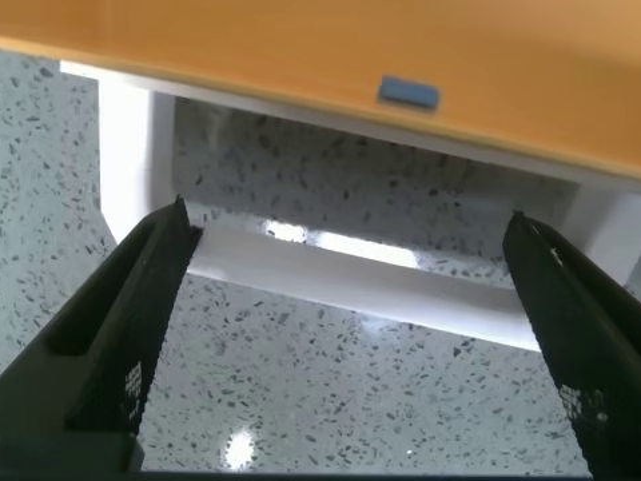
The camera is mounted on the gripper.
Input: Can you tell me which is farther away, the spot at pixel (150, 34) or the spot at pixel (143, 310)?
Output: The spot at pixel (150, 34).
Input: What distance separates the spot at pixel (151, 154) from the camera?
Output: Approximately 4.6 inches.
Input: Distance of the spot at pixel (370, 341) from the lens?
Output: Approximately 6.9 inches.
Input: Along the viewing direction, how far away is the spot at pixel (358, 294)?
Output: Approximately 4.9 inches.
Input: depth from camera for the spot at pixel (23, 298)
Output: Approximately 7.2 inches.
Input: What's the length of the vector from the spot at pixel (143, 310) to the spot at pixel (358, 294)?
Output: Approximately 2.3 inches.
Input: Range to the spot at pixel (291, 135)?
Output: Approximately 5.8 inches.
